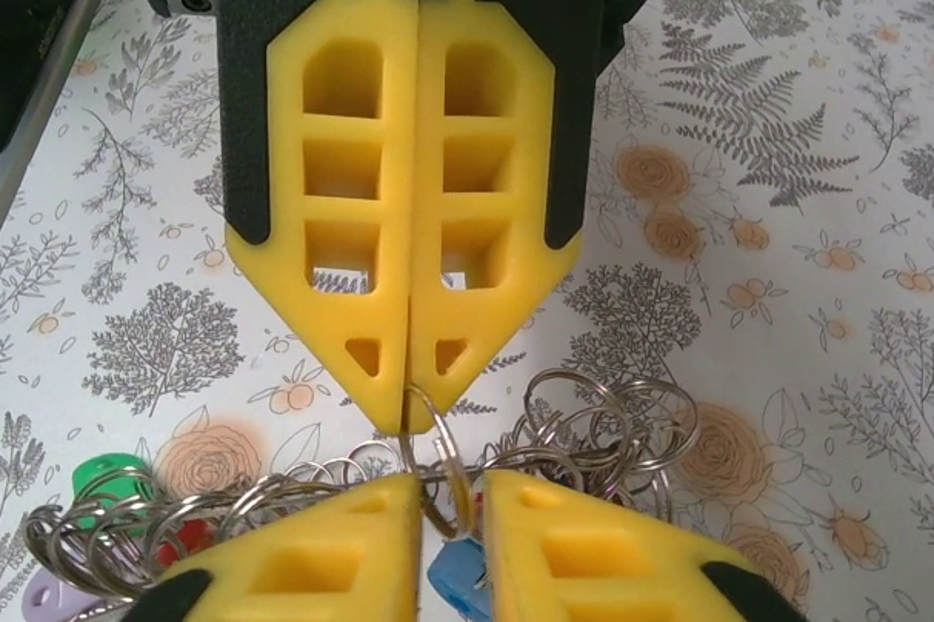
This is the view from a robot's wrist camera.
the purple tag at [54, 598] left/right from fingers (centimeters) ... left 13.1
the green tag at [103, 484] offset from gripper (L/R) (centimeters) ... left 12.1
Up/down (gripper camera) from the gripper axis to the purple tag at [54, 598] ... down
the green tag at [103, 484] forward distance from tips along the approach axis (centimeters) ... 8.9
fingers to the purple tag at [54, 598] forward along the tool axis (centimeters) ... 6.4
